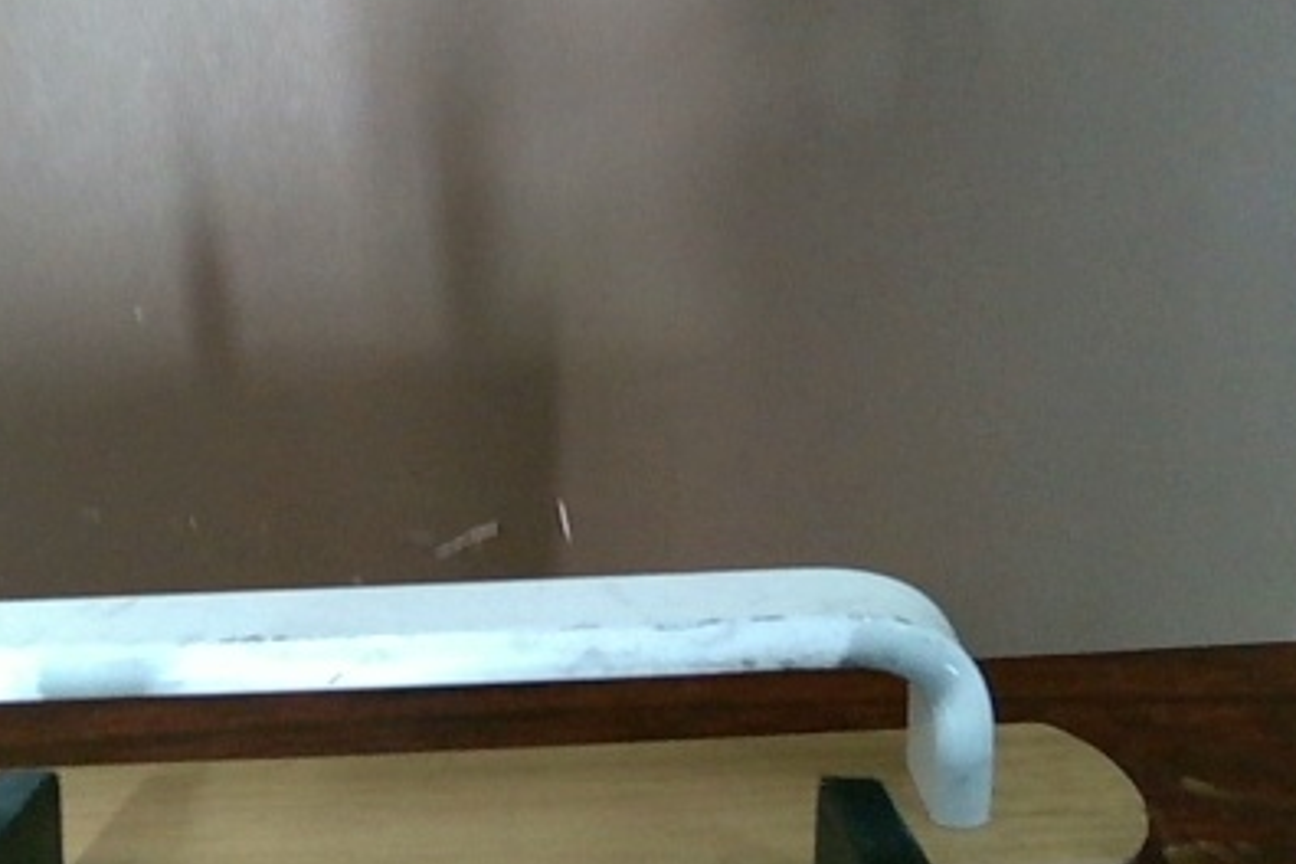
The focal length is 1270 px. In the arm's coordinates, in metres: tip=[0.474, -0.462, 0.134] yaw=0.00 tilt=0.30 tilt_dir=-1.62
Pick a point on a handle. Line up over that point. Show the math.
Handle: at (315, 646)
Spot straight below the gripper: (480, 361)
Gap right in the picture ≈ -0.014 m
Gap up in the picture ≈ 0.024 m (measured parallel to the ground, though from here the point appears below the landing spot)
Picture right, in the arm's axes = (cos(yaw), sin(yaw)) = (cos(0.00), sin(0.00)) = (1.000, 0.000)
Picture up, in the arm's axes = (-sin(yaw), cos(yaw)) = (0.000, 1.000)
Move = gap right × picture right + gap up × picture up = -0.014 × (1.000, 0.000) + 0.024 × (0.000, 1.000) = (-0.014, 0.024) m
New position = tip + move = (0.474, -0.462) + (-0.014, 0.024) = (0.460, -0.438) m
Distance to move = √((-0.014)² + 0.024²) = 0.028 m
Lined up to begin with (within 0.02 m)? 0.028 ≥ 0.02, so no
